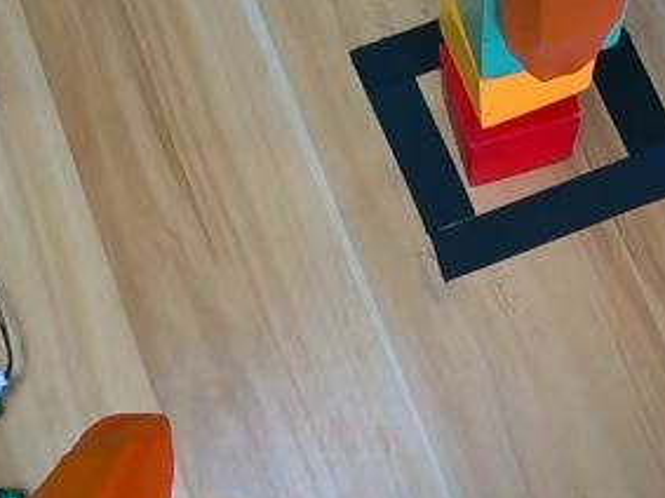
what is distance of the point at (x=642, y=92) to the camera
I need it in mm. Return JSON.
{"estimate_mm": 358}
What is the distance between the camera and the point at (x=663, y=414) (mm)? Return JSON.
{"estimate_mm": 322}
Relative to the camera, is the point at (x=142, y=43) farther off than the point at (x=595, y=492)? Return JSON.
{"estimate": true}
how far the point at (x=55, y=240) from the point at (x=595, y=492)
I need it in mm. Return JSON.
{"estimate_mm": 231}
